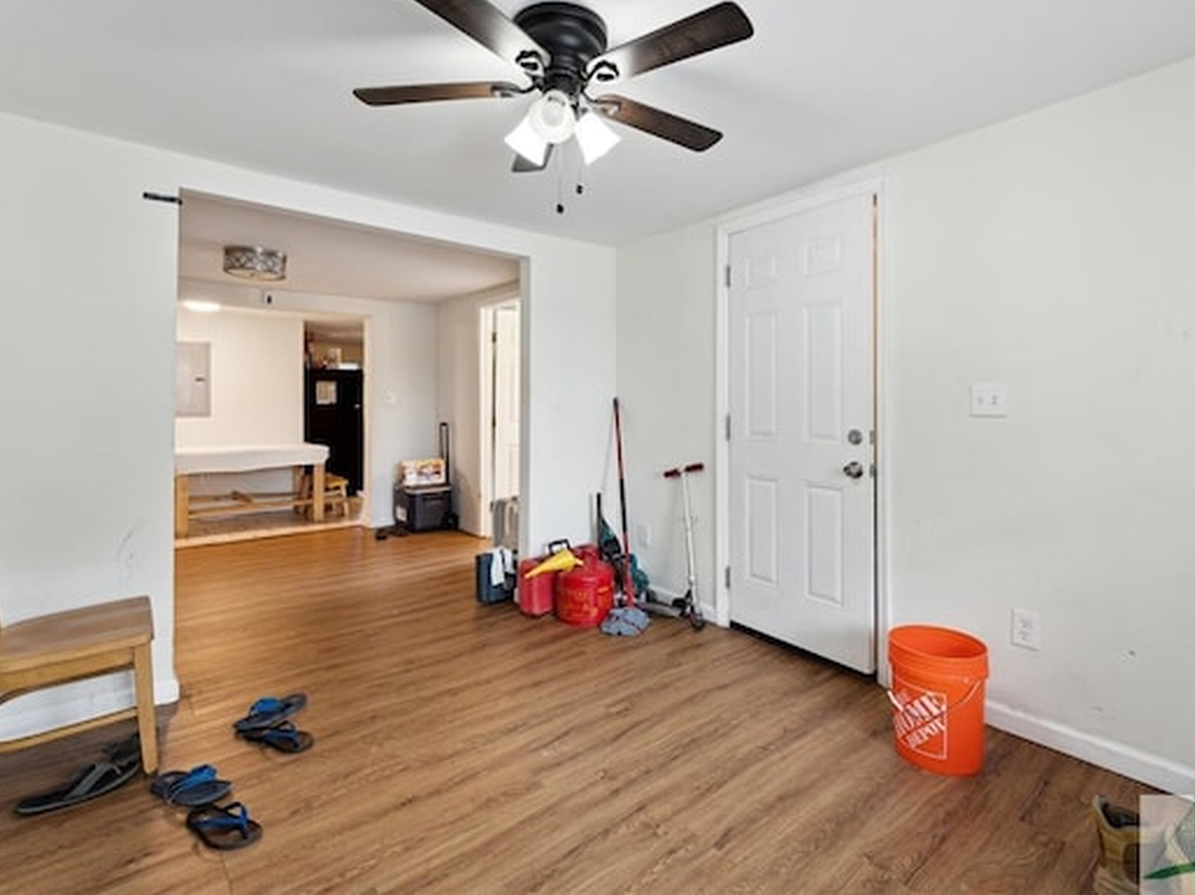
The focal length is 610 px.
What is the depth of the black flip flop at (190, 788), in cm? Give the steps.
Endpoints: (153, 795), (228, 780)
Real span ≈ 23.5 cm
Span in pixels = √((228 − 153)² + (795 − 780)²) = 76 px
Distance = focal length × real span / span in pixels = 610 × 23.5 / 76 = 188.6 cm
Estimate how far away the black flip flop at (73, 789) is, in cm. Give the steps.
Endpoints: (24, 816), (136, 761)
Real span ≈ 38.3 cm
Span in pixels = √((136 − 24)² + (816 − 761)²) = 125 px
Distance = focal length × real span / span in pixels = 610 × 38.3 / 125 = 186.9 cm
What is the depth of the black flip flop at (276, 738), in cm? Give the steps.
Endpoints: (241, 737), (313, 737)
Real span ≈ 25.3 cm
Span in pixels = 313 − 241 = 72 px
Distance = focal length × real span / span in pixels = 610 × 25.3 / 72 = 214.3 cm
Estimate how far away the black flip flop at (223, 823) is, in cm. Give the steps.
Endpoints: (189, 832), (259, 823)
Real span ≈ 19.7 cm
Span in pixels = √((259 − 189)² + (832 − 823)²) = 71 px
Distance = focal length × real span / span in pixels = 610 × 19.7 / 71 = 169.3 cm
